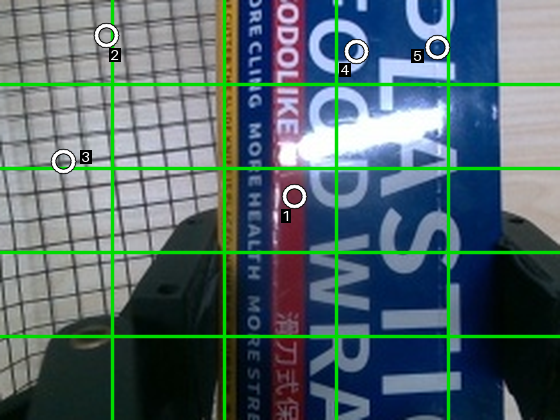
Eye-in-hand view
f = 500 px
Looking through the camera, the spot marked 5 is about 3.5 inches away.
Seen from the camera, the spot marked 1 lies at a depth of 3.3 inches.
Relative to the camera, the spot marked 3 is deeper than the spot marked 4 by 6.4 inches.
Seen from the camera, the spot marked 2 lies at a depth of 10.0 inches.
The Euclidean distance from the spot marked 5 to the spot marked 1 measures 1.5 inches.
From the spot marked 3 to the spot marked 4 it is 8.0 inches.
